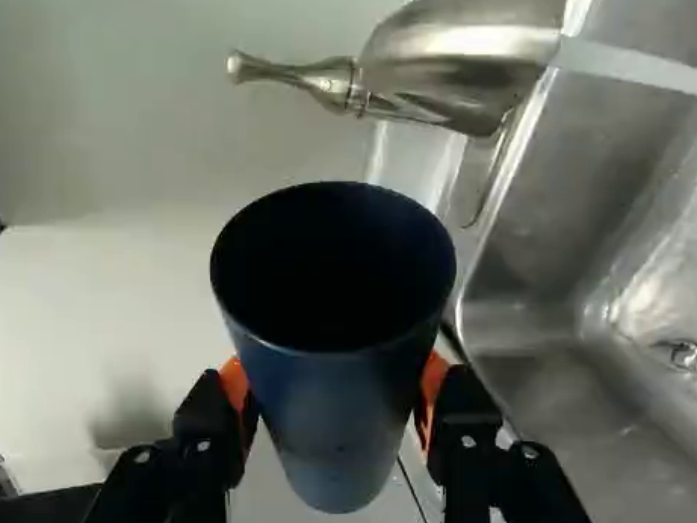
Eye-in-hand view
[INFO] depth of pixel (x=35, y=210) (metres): 0.398
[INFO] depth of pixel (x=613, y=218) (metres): 0.437
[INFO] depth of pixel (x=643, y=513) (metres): 0.308
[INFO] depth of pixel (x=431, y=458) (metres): 0.136
